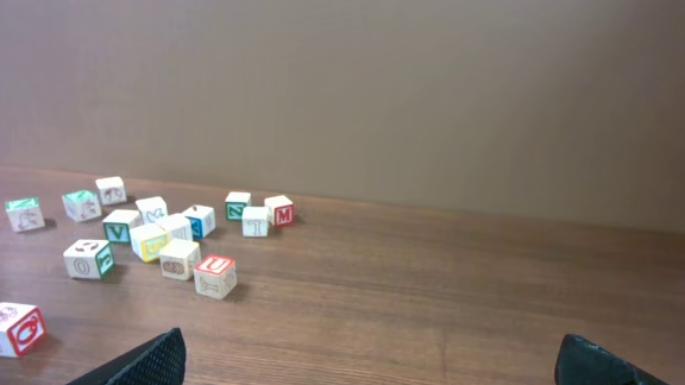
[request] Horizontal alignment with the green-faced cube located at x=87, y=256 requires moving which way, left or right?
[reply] left
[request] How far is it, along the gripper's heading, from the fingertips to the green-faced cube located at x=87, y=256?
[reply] approx. 25.7 cm
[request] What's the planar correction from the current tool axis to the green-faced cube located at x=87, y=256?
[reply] 28.7 cm to the left, 12.9 cm down
